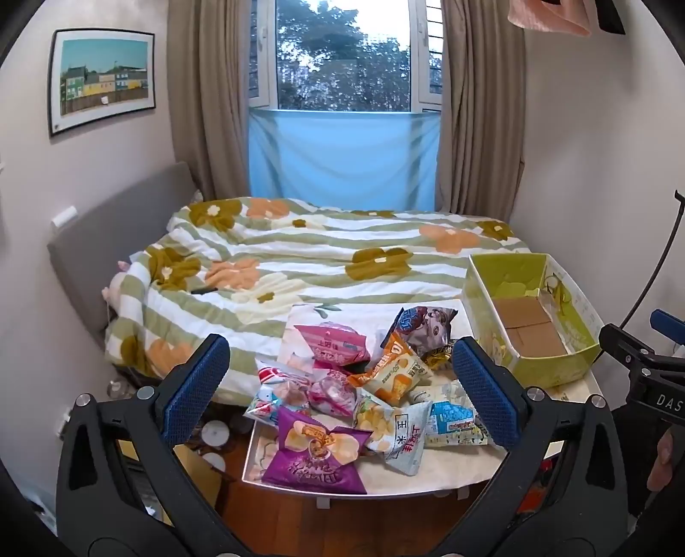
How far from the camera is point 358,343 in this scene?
40.2 centimetres

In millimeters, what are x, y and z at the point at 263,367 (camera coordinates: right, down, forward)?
(-124, 166, 379)

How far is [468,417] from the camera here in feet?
0.974

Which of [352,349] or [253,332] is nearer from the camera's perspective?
[352,349]

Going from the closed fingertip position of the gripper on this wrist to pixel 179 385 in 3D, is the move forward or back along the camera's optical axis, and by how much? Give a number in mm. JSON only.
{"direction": "back", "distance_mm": 59}

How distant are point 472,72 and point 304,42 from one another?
1.035 meters

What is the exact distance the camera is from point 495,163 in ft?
4.541

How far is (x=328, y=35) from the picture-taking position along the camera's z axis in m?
1.192

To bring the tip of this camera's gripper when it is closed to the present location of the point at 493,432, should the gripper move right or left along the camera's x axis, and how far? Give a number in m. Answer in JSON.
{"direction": "right", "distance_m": 0.054}

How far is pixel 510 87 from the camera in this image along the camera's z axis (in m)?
1.084

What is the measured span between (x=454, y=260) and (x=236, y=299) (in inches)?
35.68

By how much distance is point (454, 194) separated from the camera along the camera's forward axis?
1.514 meters

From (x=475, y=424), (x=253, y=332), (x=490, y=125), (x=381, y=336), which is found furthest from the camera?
(x=490, y=125)

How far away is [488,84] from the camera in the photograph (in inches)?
44.85

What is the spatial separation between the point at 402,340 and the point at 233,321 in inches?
24.37

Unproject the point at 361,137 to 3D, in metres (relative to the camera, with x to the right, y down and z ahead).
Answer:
(0.124, -0.786, 1.541)

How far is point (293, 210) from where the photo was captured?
145.5 cm

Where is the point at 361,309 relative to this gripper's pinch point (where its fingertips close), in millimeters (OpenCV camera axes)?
(43, 74, 473)

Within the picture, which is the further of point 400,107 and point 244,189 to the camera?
point 244,189

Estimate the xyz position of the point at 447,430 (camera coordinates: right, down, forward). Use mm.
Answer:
(150, 242, 301)

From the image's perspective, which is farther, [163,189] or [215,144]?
[215,144]

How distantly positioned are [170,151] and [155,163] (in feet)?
0.613

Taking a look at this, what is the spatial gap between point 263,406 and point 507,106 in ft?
5.954

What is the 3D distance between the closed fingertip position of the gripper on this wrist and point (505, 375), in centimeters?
8.1

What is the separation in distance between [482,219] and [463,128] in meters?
0.563

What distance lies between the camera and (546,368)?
0.309 m

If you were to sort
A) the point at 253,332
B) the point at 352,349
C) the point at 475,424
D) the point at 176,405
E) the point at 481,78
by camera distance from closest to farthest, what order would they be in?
the point at 176,405 < the point at 475,424 < the point at 352,349 < the point at 253,332 < the point at 481,78
